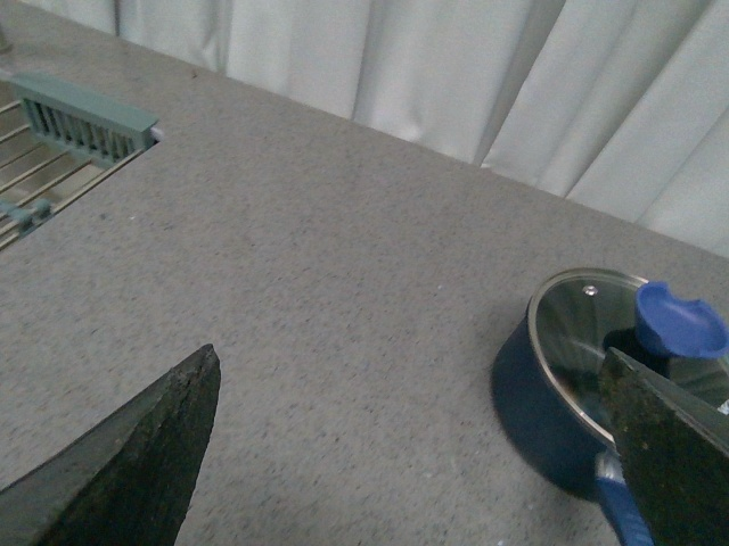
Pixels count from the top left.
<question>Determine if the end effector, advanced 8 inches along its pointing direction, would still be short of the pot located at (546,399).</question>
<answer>no</answer>
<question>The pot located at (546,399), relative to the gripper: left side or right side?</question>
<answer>right</answer>
